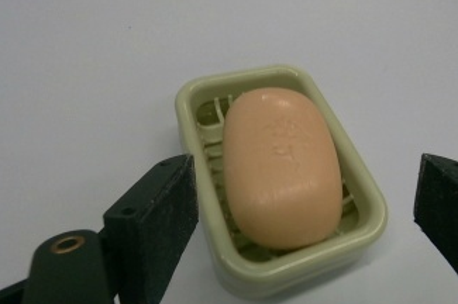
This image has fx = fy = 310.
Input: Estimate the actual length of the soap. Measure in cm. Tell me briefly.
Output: It's about 8.3cm long.
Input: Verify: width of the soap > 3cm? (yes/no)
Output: Yes.
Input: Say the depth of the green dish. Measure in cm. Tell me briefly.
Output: It's about 18.7cm away.
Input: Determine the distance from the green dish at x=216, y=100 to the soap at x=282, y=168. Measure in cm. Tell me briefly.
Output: approx 7.5cm
